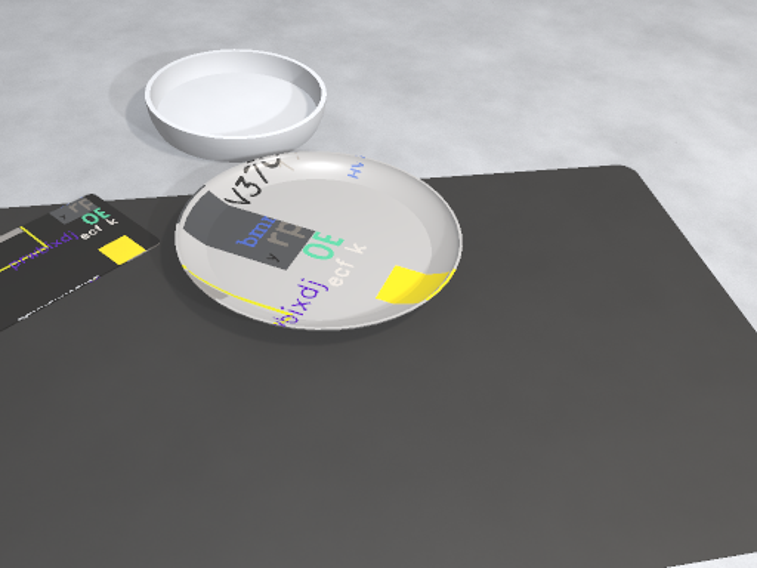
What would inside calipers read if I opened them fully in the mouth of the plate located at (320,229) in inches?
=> about 5.1 in
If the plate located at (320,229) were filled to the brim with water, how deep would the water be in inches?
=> about 0.3 in
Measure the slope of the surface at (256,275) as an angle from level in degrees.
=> about 0°
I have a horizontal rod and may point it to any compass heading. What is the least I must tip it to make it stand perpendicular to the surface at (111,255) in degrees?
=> about 90°
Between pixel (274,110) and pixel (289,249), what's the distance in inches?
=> about 4.8 in
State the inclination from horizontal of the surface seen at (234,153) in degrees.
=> about 74°
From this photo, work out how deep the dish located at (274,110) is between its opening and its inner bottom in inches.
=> about 0.5 in
